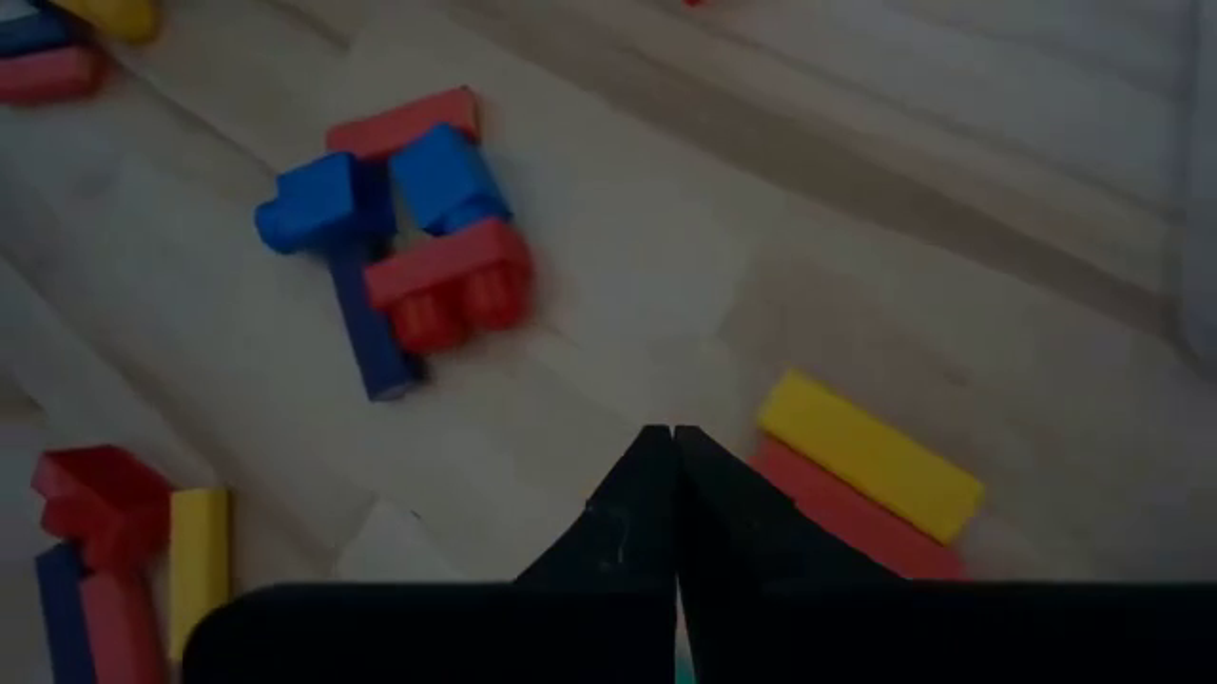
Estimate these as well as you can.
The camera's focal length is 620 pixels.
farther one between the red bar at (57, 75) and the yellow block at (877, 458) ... the red bar
